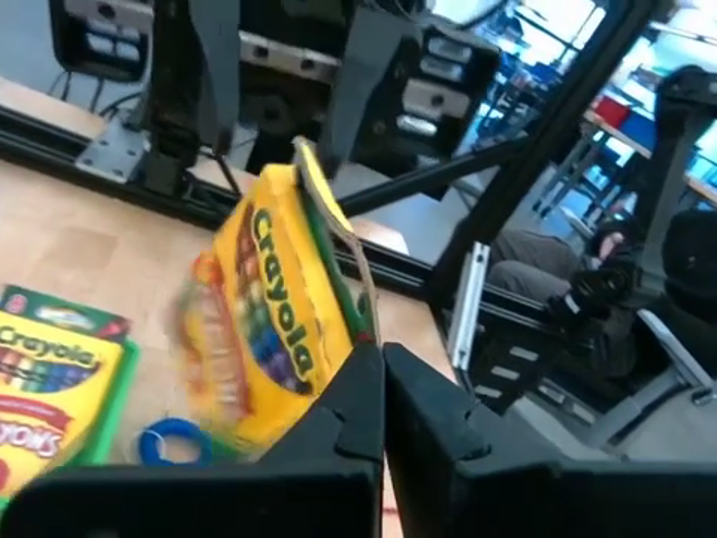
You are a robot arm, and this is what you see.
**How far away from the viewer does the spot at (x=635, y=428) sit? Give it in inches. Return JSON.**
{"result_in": 52.8}

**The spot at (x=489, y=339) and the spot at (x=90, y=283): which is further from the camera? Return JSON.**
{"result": "spot at (x=489, y=339)"}

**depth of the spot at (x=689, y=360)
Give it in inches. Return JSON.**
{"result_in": 45.5}

